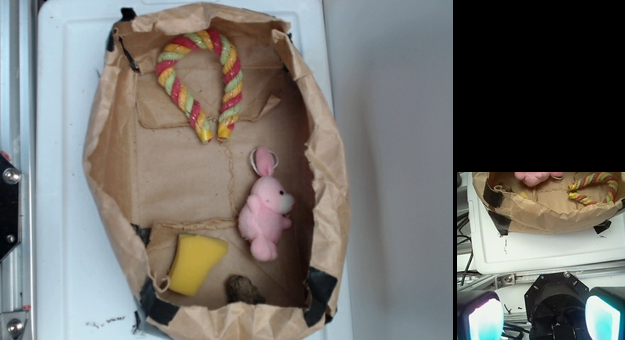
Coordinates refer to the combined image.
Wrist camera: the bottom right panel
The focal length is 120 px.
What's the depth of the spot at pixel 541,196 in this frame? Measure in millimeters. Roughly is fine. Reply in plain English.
I'd say 274 millimeters.

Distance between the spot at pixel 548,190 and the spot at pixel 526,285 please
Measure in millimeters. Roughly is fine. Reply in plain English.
I'd say 236 millimeters.

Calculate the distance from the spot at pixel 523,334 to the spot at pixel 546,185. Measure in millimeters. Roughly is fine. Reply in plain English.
About 366 millimeters.

